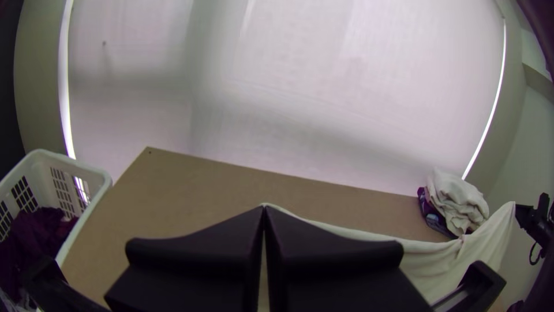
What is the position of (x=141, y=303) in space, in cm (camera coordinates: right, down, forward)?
(-2.5, 3.0, 2.7)

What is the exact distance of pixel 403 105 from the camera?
503 millimetres

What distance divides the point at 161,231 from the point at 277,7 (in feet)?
1.72

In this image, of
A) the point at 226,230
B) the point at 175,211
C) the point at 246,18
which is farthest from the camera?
the point at 246,18

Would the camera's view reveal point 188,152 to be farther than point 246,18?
Yes

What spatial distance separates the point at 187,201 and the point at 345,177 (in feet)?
1.64

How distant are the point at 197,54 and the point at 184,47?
1.50 inches

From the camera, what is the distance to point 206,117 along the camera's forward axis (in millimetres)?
500

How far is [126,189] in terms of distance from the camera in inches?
13.25

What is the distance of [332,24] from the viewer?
0.39 meters

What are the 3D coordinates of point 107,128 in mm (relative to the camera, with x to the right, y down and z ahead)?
(-495, -99, 483)

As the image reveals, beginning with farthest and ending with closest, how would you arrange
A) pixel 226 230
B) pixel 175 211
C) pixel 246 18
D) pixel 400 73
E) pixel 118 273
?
pixel 400 73 → pixel 246 18 → pixel 175 211 → pixel 118 273 → pixel 226 230

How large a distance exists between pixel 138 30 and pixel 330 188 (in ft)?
2.21

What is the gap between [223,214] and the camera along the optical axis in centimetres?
36.2

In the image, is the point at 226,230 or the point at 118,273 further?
the point at 118,273

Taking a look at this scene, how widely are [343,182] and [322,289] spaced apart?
65.5 cm

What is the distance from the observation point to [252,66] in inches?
17.34

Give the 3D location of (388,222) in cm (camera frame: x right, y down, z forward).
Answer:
(34.1, 16.9, 44.5)

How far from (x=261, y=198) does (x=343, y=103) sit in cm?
33.4

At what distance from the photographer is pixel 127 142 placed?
0.51m

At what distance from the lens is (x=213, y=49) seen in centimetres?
41.1

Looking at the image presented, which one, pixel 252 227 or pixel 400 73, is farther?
pixel 400 73

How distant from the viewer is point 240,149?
0.56 metres
